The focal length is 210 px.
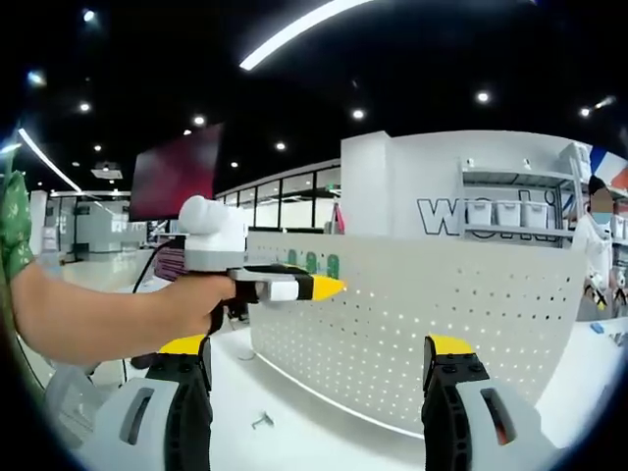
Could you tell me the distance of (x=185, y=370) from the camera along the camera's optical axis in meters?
0.06

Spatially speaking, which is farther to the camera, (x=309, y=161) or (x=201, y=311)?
(x=309, y=161)

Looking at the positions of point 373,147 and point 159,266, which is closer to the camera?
point 159,266

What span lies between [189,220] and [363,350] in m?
0.33

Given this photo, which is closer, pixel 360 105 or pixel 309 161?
pixel 360 105

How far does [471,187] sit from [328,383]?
8.583 ft

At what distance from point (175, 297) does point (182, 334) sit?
3.9 cm

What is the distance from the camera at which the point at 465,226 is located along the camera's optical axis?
163.3 centimetres

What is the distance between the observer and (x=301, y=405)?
353 millimetres

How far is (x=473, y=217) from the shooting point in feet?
5.18

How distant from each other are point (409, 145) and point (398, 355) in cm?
293.7

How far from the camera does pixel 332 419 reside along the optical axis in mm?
310

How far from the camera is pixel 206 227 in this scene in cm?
17.7

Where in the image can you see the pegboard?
(422, 334)

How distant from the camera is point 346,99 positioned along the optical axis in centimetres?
244.7

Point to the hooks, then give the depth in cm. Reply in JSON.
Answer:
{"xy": [312, 263], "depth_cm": 39.0}

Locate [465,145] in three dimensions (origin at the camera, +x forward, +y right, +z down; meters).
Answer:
(1.958, 1.920, -1.260)

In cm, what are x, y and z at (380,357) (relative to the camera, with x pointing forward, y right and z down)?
(29.8, 10.5, 19.2)

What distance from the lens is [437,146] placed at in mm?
2224
